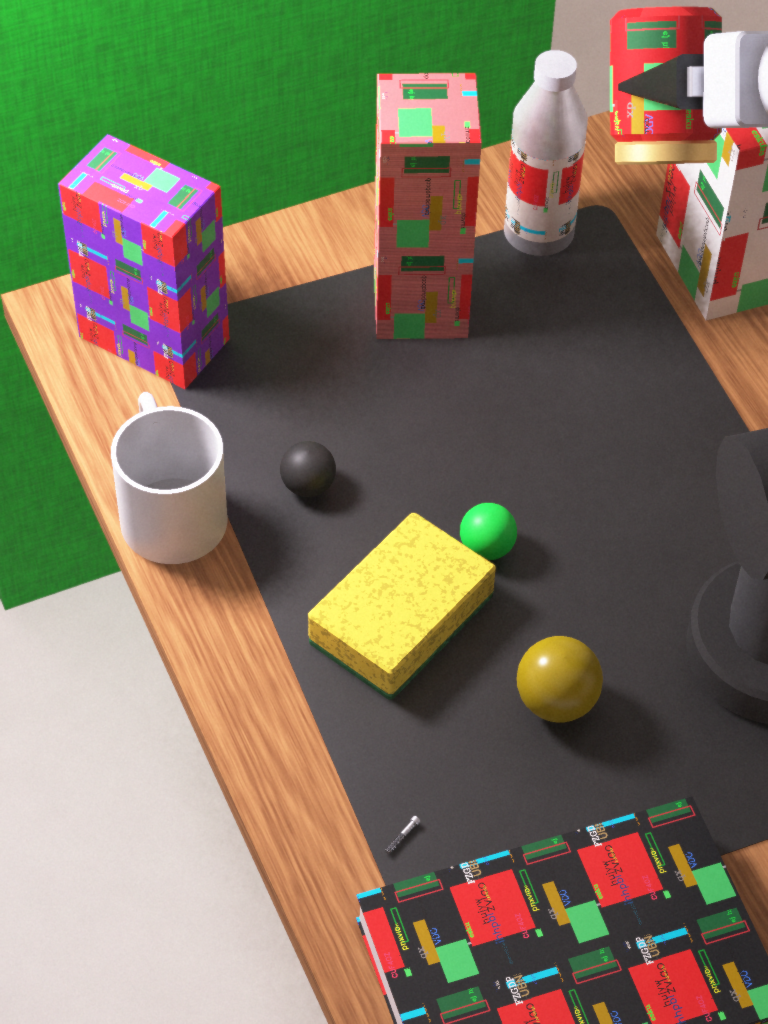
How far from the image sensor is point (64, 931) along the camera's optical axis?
2212mm

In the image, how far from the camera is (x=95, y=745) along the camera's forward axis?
7.677ft

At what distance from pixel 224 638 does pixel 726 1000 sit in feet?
1.379

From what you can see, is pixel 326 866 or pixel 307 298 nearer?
pixel 326 866

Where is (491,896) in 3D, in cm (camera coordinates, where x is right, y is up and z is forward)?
(6.6, -23.6, 138.3)

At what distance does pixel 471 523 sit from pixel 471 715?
0.138 m

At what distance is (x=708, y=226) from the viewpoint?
1663mm

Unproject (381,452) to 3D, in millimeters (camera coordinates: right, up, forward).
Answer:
(-2, 43, 1633)

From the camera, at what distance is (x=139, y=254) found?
5.159ft

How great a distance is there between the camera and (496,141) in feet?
7.205

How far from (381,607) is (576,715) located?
0.491 feet

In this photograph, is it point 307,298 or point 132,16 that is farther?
point 132,16

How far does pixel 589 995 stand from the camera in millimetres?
1345

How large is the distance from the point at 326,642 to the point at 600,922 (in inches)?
10.75

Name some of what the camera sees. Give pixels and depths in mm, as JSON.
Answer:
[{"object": "ball", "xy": [489, 530], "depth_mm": 1547}]

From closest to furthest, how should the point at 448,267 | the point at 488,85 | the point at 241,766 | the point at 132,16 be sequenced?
the point at 241,766, the point at 448,267, the point at 132,16, the point at 488,85

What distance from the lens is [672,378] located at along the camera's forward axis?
1.680 metres

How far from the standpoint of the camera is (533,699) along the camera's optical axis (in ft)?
4.811
